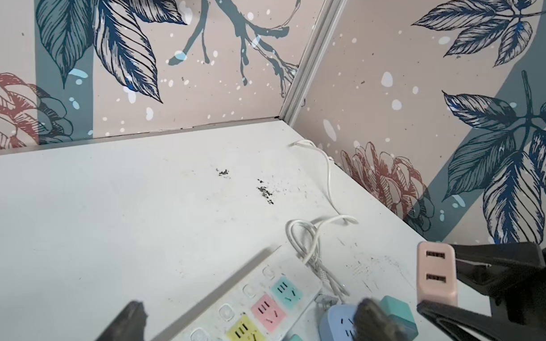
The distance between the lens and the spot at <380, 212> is 72cm.
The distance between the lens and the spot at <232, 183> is 59cm.
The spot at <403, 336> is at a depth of 8cm.
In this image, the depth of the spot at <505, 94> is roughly 59cm.
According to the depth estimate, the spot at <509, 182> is 63cm from the camera.
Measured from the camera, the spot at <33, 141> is 48cm away.
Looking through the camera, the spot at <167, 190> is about 51cm away.
